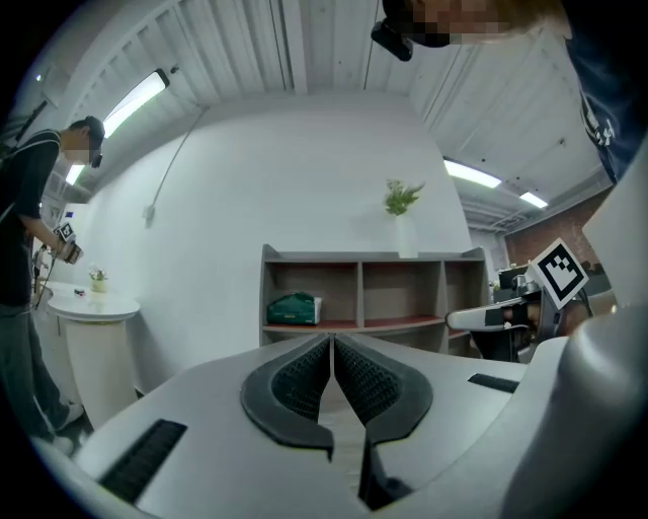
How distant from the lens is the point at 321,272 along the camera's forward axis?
1.955ft

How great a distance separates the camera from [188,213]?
2.144ft

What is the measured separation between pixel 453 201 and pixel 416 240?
1.615ft

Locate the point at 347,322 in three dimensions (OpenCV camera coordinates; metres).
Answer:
(0.072, 0.225, 0.510)

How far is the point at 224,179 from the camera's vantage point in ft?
2.279

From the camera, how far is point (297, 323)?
45.3cm

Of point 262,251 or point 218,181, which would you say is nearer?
point 262,251

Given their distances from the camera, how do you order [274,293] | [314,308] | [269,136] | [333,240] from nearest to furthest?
[314,308], [274,293], [333,240], [269,136]

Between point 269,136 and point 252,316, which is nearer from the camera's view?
point 252,316

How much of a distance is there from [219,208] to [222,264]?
29.4cm

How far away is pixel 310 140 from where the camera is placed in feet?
2.465

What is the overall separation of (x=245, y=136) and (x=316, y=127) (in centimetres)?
46.7

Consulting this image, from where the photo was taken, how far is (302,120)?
79.9cm

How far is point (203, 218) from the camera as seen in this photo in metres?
0.647

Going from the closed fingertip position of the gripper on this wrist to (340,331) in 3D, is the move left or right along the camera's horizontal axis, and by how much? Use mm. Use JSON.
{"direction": "right", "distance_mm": 32}

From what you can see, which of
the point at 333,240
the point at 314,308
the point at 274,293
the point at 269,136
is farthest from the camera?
the point at 269,136

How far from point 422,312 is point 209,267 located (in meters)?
0.959

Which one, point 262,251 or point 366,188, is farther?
point 366,188

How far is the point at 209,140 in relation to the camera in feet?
2.553

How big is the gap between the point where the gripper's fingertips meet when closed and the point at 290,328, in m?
0.374

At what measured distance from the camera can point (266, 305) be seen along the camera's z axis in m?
0.466

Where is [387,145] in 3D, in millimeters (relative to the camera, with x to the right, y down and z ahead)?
(357, -677, 756)

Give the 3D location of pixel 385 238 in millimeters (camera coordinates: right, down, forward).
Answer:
(250, -87, 635)

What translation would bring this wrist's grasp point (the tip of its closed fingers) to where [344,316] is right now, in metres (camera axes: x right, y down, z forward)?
(0.059, 0.169, 0.451)

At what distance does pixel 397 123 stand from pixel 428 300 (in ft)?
3.847

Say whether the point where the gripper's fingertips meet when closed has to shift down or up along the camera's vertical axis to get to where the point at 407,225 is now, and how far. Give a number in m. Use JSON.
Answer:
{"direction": "up", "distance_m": 0.177}

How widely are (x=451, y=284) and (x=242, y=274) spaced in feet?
3.015
